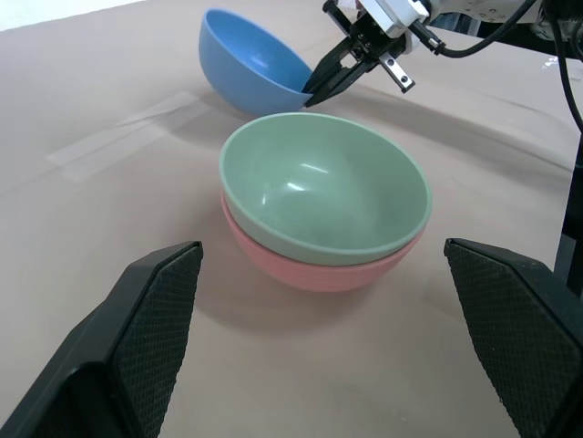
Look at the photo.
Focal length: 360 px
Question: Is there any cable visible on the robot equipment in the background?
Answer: Yes, a black cable.

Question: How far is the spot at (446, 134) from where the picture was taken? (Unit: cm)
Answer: 40.3cm

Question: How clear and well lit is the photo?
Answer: The scene is evenly lit and reasonably clear, with small bright reflections on the glossy surfaces.

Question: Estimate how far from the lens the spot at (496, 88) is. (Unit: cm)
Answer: 50.1cm

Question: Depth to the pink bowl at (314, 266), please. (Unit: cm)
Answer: 19.4cm

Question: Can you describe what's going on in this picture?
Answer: A green bowl sits nested inside a pink one on a pale, covered table, between two dark gripper fingers in the foreground. Behind them, another robot gripper is at the rim of a tilted blue bowl.

